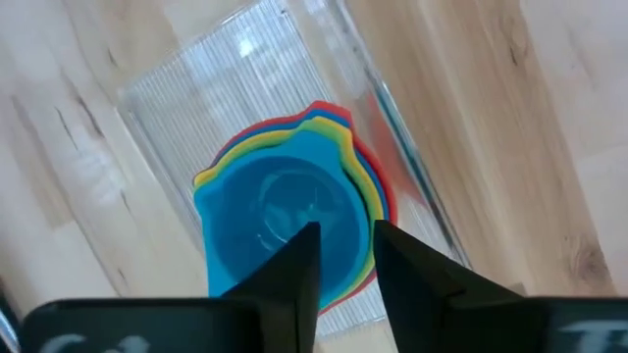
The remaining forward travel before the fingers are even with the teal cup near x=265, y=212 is 1.8 cm.
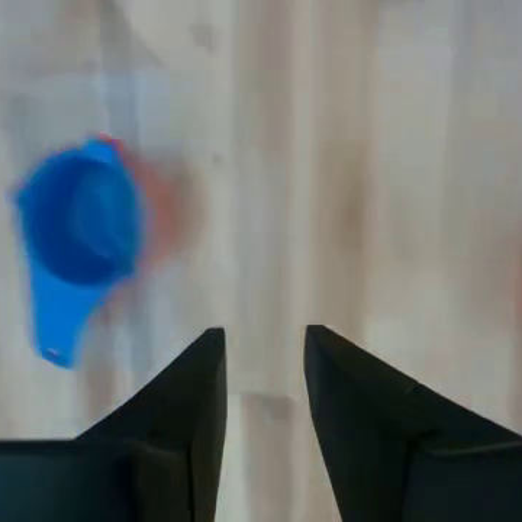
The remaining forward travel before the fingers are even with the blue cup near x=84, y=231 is 19.1 cm.
